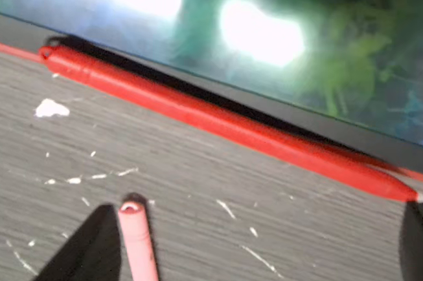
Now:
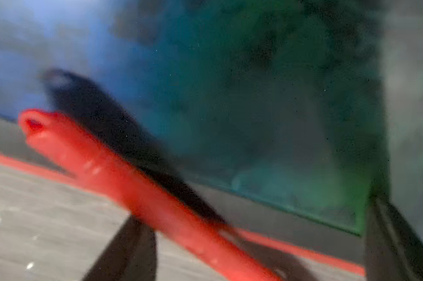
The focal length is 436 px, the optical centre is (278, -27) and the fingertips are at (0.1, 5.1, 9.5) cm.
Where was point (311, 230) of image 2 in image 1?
[294, 113]
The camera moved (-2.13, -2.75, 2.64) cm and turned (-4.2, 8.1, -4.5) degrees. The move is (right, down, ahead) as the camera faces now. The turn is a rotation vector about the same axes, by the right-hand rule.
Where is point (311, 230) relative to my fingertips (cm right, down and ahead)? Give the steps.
Match in image 1: (294, 113)
Lens distortion: small
Corrected for the turn = (294, 113) rotated by (4.2, -8.1, 4.5) degrees = (223, 78)
Parallax in y = 78 − 230 = -152 px
Pixels from centre = 78 − (-27) = 105 px
Depth = (focal length × move down − pixels from centre × move ahead) / parallax = (436 × (-2.75) − 105 × 2.64) / (-152) = (-1199 − 277.2) / (-152) = -1476.2 / (-152) = 9.7 cm
Right of the camera ≈ 0.7 cm
Down from the camera ≈ 5.4 cm
Offset = (right, down, depth) − fingertips = (0.7, 5.4, 9.7) − (0.1, 5.1, 9.5) = (0.6, 0.3, 0.2) cm
Between the fingers? yes
